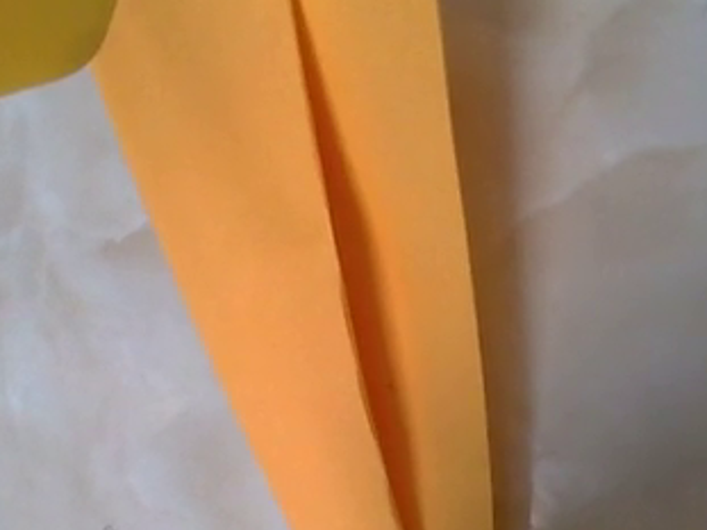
distance from camera to point [676, 121]?
a: 7.0 cm
b: 4.5 cm
-> a
Which has the lower depth value, point [57, 508] or point [658, 299]?
a: point [57, 508]
b: point [658, 299]
-> b
Nearer to camera: point [387, 310], or point [221, 435]?
a: point [387, 310]
b: point [221, 435]
-> a
How far into the scene is point [471, 308], counting from the camera?
a: 5.4 cm
b: 8.2 cm
-> b
how far between point [57, 508] and point [676, 121]
a: 5.0 cm
b: 11.0 cm
-> b
What is the depth value of point [555, 335]?
a: 7.8 cm
b: 3.6 cm
-> a
Find the distance between point [387, 310] and point [658, 299].
a: 2.6 cm
b: 7.3 cm
c: 4.4 cm
d: 12.1 cm
-> a
Give me the direct distance from point [221, 435] to point [471, 308].
a: 4.3 cm
b: 8.5 cm
-> a
